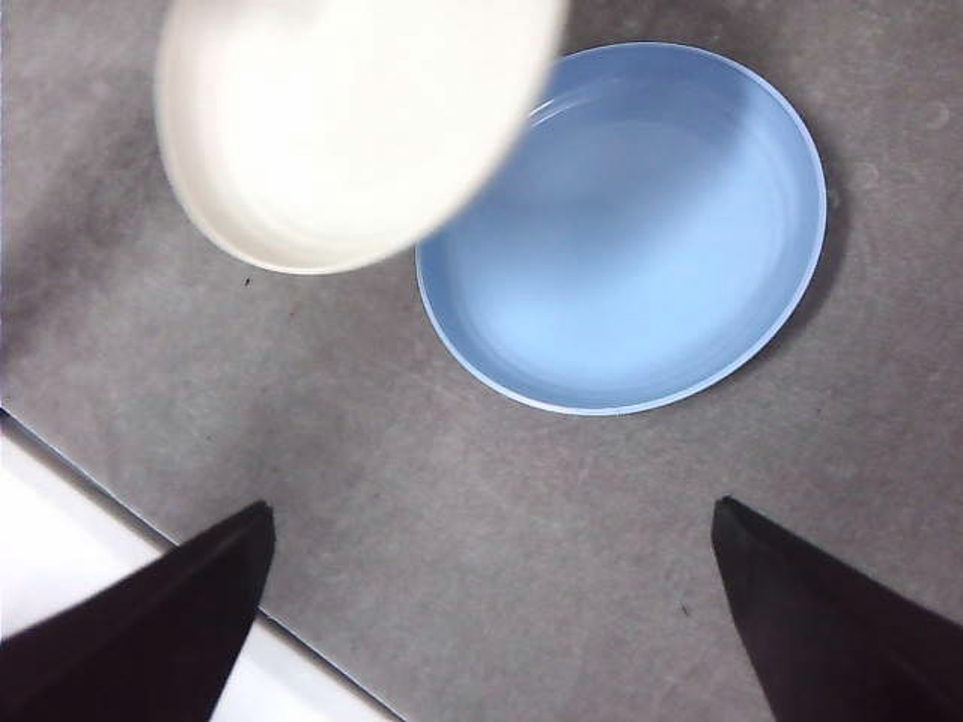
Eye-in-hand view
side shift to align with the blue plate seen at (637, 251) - Right: 7 centimetres.
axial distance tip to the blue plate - 24 centimetres.
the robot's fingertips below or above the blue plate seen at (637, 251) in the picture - Below.
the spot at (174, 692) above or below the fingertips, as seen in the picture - Below.
